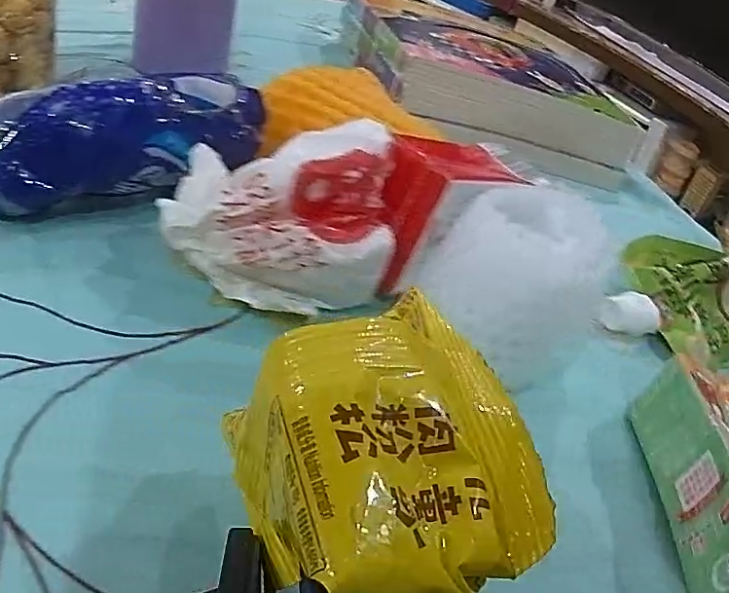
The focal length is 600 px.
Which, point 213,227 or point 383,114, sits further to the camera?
point 383,114

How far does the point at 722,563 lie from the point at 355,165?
17.0 cm

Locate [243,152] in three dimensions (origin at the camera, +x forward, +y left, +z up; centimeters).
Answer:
(23.3, 4.6, 5.8)

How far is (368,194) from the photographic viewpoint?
0.652 feet

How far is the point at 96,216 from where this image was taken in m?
0.228

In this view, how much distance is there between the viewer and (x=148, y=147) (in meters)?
0.214

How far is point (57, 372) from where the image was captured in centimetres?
16.4

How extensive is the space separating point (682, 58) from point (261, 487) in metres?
1.749

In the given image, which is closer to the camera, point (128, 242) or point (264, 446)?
point (264, 446)

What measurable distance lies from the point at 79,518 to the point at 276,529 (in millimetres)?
64

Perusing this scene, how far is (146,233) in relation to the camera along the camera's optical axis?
0.227m

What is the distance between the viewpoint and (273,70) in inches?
15.67

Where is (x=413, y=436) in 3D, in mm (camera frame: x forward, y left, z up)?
(94, -8, -22)

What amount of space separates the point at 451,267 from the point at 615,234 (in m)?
0.198

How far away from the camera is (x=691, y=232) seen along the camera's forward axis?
1.281 ft

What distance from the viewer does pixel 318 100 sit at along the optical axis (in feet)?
0.813

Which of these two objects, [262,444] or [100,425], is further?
[100,425]

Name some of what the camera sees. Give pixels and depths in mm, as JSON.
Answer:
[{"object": "blue plastic bag", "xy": [114, 144], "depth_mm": 207}, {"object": "crumpled red-and-white wrapper", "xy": [319, 214], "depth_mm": 196}]
